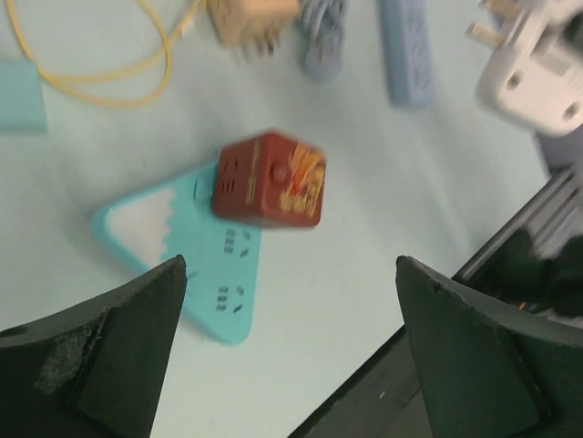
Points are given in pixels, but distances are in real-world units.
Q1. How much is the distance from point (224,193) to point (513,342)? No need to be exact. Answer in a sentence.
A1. It's about 8 inches.

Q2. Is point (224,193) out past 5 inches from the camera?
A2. Yes.

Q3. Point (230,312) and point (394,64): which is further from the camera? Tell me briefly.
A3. Looks like point (394,64).

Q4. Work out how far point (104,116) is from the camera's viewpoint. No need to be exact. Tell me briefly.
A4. Looks like 10 inches.

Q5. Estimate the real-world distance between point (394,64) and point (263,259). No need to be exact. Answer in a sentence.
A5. They're about 11 inches apart.

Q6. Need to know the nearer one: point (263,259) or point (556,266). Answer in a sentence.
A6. Pretty sure it's point (263,259).

